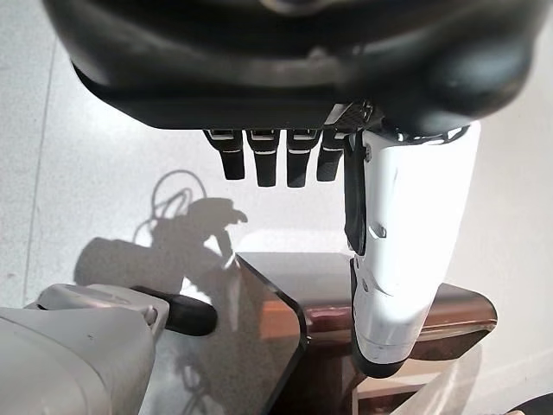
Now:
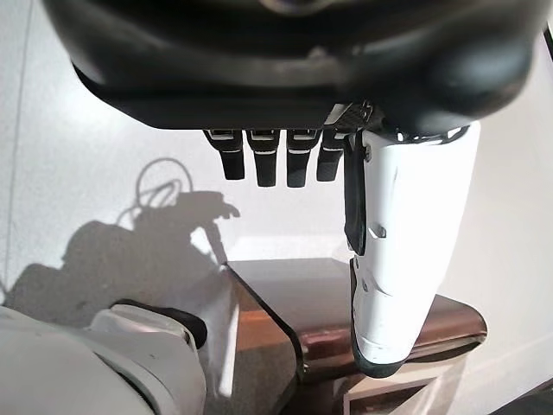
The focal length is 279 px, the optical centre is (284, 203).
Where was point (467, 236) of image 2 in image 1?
[482, 237]
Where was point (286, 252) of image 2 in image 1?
[296, 246]
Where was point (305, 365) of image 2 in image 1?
[308, 337]
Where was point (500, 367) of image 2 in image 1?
[518, 374]
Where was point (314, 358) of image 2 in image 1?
[317, 331]
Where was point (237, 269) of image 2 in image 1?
[246, 257]
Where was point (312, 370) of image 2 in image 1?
[315, 342]
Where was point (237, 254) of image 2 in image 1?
[246, 246]
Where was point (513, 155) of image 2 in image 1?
[532, 156]
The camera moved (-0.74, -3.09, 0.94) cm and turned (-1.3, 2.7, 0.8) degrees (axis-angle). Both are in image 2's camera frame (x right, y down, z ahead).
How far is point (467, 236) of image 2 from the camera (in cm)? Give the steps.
Match in image 1: (482, 237)
Lens distortion: small
With the camera's turn undone = (482, 237) rotated by (1.3, -2.7, -0.8) degrees = (463, 227)
Parallax in y = 227 - 236 = -9 px, too small to triangulate
Estimated depth ~ 100.5 cm
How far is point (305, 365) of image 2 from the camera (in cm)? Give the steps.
Match in image 1: (308, 337)
Lens distortion: small
With the camera's turn undone = (308, 337) rotated by (1.3, -2.7, -0.8) degrees = (296, 329)
Parallax in y = 329 - 365 = -36 px
Pixels from centre = 329 - 203 = 126 px
Depth = (focal length * move down - pixels from centre * move ahead) / parallax = (279 * (-3.09) - 126 * 0.94) / (-36) = (-862.11 - 118.44) / (-36) = -980.55 / (-36) = 27.2 cm
